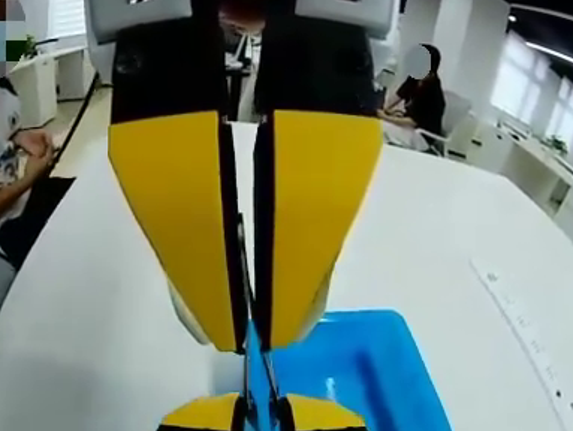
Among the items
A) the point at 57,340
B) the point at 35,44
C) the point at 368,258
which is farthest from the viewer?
the point at 35,44

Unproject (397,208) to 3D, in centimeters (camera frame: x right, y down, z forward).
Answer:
(17.7, -1.4, 48.8)

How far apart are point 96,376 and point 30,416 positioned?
0.07 meters

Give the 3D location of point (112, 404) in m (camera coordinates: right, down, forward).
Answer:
(-0.119, 0.128, 0.165)

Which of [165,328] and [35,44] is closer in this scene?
[165,328]

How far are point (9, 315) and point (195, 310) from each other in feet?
0.90

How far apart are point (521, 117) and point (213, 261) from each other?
18.777ft

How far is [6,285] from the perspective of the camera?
21.8 centimetres

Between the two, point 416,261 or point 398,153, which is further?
point 398,153

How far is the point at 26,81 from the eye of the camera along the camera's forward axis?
2092 mm

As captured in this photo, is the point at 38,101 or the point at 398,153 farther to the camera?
the point at 38,101

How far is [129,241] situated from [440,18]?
451.9 centimetres

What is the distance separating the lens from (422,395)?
0.17 metres

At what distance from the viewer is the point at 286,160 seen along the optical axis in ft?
0.18

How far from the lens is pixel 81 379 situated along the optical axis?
172 mm

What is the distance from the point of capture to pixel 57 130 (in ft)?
7.75

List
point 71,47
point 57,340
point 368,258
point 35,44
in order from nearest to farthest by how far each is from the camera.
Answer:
point 57,340, point 368,258, point 35,44, point 71,47

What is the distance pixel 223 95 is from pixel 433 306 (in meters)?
0.34

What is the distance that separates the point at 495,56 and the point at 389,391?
486.9cm

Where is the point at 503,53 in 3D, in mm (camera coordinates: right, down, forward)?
(3085, -2411, 3282)

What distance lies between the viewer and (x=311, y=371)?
0.22 meters

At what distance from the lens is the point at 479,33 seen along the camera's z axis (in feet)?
10.14

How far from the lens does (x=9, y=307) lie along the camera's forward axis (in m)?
0.20
